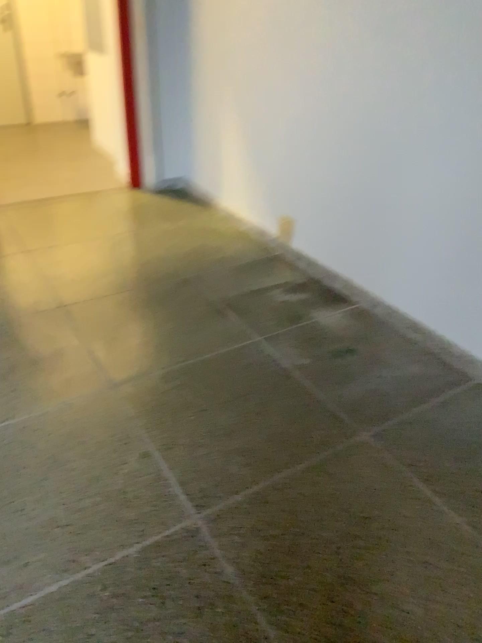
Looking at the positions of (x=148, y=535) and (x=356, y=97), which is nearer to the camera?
(x=148, y=535)

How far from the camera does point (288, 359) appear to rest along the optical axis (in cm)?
228

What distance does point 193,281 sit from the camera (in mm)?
2850

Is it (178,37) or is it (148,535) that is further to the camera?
(178,37)

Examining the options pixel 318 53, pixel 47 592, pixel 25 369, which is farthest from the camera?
pixel 318 53

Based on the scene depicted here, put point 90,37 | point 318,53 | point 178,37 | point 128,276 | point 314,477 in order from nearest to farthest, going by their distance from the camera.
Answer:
point 314,477 → point 318,53 → point 128,276 → point 178,37 → point 90,37

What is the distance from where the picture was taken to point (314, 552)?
4.87 feet

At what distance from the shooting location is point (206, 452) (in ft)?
5.92

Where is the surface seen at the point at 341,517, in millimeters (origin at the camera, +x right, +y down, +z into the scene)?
(303, 606, 1590)

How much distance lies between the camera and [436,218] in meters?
2.17

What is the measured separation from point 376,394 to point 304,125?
1453mm

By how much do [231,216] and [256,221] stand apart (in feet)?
0.96

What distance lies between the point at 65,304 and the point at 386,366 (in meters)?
1.54

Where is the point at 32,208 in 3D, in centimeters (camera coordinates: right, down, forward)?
(-142, -73, 366)

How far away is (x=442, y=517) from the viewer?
5.26 ft

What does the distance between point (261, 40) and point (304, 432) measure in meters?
2.12

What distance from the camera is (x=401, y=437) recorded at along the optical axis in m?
1.90

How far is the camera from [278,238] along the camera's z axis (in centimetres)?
317

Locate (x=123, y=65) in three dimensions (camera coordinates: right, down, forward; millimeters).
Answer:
(-800, -1704, 3641)

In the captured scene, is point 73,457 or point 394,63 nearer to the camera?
point 73,457

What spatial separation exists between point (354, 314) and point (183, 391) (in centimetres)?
100

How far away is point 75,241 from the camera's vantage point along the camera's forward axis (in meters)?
3.24

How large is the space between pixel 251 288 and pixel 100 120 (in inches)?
95.4
